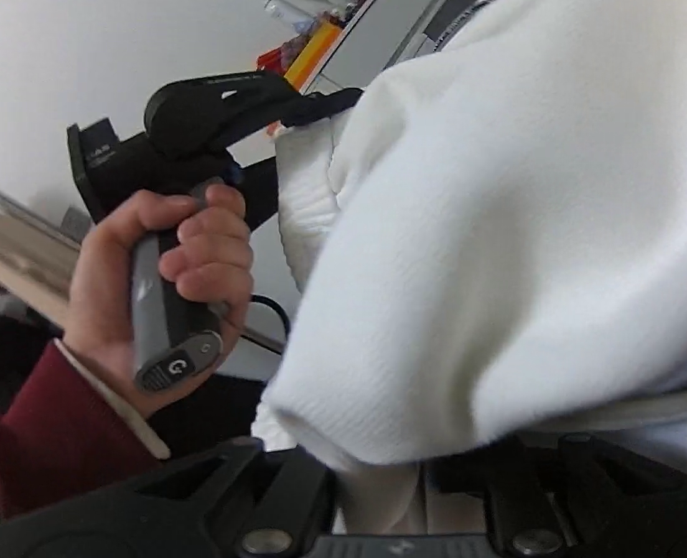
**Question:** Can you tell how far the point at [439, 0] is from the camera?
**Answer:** Approx. 114.9 cm

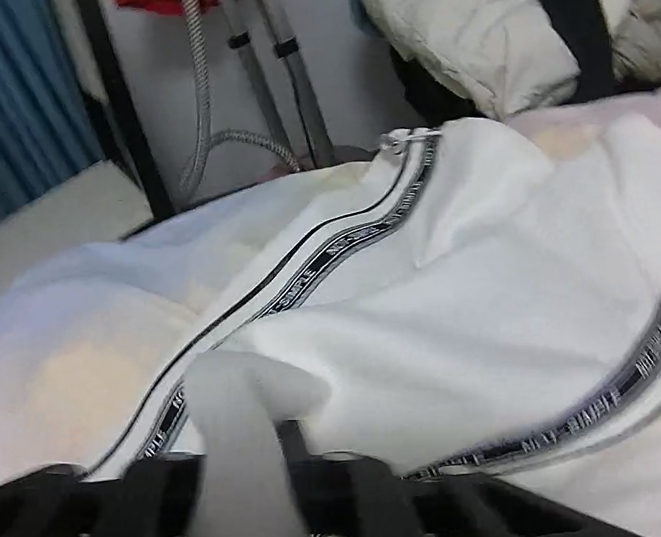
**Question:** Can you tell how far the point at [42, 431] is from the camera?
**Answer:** Approx. 26.5 cm

